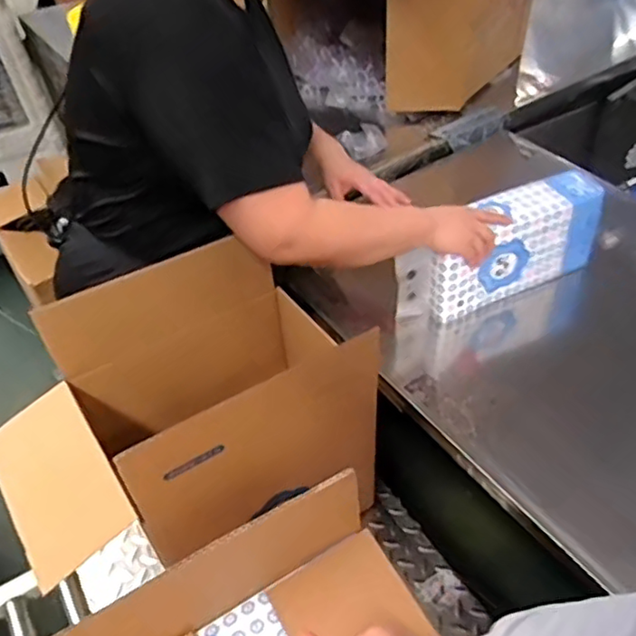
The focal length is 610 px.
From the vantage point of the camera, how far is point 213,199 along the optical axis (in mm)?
739

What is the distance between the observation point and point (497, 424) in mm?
876

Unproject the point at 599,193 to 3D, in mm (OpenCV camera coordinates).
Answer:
(488, -217, 1010)

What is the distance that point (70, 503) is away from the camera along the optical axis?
0.785 meters

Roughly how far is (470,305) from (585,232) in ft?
0.824

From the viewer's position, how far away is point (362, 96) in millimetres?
1497

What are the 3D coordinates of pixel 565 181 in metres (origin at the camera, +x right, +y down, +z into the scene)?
(0.434, -0.240, 1.026)

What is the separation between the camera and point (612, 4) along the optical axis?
2228mm

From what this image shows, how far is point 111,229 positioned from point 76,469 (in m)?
0.322

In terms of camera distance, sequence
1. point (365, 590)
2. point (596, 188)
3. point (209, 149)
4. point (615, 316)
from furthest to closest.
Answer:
point (615, 316) → point (596, 188) → point (209, 149) → point (365, 590)

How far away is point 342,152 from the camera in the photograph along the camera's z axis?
103.5cm

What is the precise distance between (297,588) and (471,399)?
39.5cm

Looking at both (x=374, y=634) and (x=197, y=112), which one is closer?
(x=374, y=634)

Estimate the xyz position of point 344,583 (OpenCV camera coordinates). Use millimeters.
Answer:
(30, 284, 658)

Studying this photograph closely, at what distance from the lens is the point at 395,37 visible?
1317 millimetres

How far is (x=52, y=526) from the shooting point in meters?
0.773

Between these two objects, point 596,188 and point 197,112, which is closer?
point 197,112

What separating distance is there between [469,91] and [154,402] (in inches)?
40.62

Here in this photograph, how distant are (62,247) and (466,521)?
1.182 meters

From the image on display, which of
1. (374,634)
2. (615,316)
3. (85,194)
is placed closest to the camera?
(374,634)

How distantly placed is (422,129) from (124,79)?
887mm

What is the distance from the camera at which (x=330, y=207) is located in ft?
2.566

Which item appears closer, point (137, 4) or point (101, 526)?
point (137, 4)
